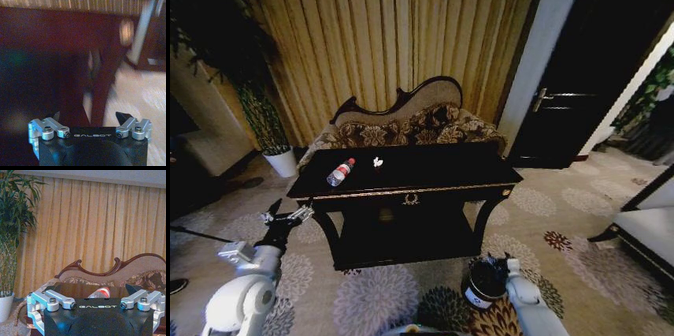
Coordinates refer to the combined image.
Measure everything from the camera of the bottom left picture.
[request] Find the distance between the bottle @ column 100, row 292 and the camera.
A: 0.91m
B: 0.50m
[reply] B: 0.50m
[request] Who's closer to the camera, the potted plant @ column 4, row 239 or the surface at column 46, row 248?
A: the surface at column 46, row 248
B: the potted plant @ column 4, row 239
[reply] B: the potted plant @ column 4, row 239
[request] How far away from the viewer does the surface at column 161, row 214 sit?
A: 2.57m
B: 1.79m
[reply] A: 2.57m
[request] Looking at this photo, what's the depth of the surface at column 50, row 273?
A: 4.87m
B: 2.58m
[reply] B: 2.58m
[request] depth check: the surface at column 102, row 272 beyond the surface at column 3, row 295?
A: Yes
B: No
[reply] A: Yes
